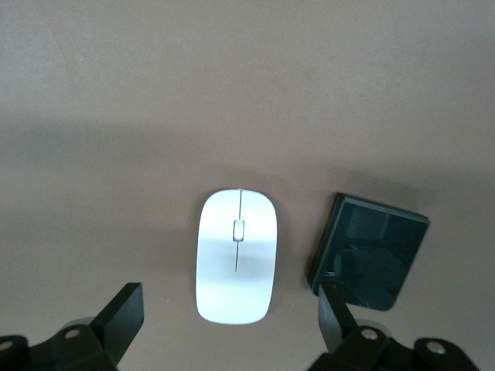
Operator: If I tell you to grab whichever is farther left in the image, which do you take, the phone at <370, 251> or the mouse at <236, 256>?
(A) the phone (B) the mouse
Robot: B
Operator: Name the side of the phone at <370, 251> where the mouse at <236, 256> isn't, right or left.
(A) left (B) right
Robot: B
